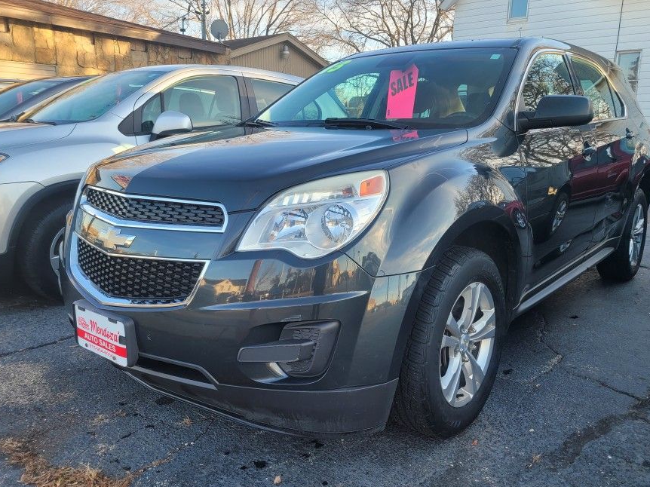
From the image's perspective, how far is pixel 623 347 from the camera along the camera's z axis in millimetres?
3312

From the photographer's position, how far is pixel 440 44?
338 cm

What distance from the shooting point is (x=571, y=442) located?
2.31 m

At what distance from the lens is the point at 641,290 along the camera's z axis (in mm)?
4474

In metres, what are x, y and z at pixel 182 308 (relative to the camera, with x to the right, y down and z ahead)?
(-0.47, 0.22, 1.89)

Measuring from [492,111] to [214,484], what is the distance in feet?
6.60

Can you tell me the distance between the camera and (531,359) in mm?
3151

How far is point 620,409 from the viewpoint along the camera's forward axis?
2.57 m

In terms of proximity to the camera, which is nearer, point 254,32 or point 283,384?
point 283,384

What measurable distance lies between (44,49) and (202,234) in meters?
12.9

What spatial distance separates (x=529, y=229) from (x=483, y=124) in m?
0.54

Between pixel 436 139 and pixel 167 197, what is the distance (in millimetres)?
1098

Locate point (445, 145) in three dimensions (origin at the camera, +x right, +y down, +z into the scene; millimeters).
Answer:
(493, -400, 2305)

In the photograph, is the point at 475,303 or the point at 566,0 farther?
the point at 566,0

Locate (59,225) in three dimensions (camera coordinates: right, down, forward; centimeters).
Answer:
(-177, -12, 385)

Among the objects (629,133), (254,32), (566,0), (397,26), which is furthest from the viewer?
(254,32)

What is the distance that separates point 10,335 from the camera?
3492 mm

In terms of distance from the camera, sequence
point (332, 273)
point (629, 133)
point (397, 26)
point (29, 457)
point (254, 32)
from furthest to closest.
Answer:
1. point (254, 32)
2. point (397, 26)
3. point (629, 133)
4. point (29, 457)
5. point (332, 273)

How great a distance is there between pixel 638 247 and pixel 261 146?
3.74 metres

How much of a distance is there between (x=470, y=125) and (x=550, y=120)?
1.38 feet

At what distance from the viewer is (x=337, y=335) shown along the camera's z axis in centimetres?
183

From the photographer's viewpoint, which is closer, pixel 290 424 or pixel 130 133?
pixel 290 424

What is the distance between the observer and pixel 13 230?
360 centimetres
